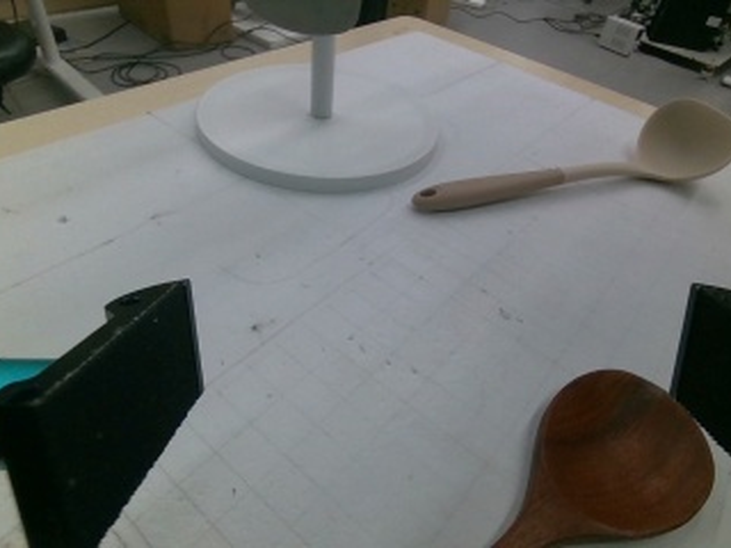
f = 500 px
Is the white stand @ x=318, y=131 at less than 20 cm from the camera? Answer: no
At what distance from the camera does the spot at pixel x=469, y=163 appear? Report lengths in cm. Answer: 42.4 cm
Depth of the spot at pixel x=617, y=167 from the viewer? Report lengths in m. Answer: 0.417 m
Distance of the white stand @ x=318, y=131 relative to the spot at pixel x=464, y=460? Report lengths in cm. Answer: 28.9 cm
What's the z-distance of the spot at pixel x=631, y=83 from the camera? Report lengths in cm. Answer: 234.5 cm
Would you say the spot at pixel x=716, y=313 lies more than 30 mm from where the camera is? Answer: yes
